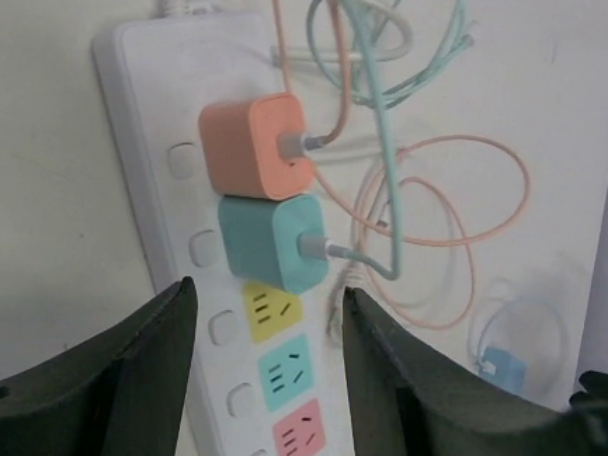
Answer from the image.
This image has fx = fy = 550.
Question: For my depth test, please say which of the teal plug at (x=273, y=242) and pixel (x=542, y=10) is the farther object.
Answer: Pixel (x=542, y=10)

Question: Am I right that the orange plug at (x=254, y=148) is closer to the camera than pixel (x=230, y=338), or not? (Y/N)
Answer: Y

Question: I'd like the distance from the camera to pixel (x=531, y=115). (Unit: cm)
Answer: About 56.9 centimeters

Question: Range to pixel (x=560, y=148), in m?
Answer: About 0.629 meters

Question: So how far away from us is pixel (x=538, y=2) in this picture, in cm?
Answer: About 55.7 centimeters

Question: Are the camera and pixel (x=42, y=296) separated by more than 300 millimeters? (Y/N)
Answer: N

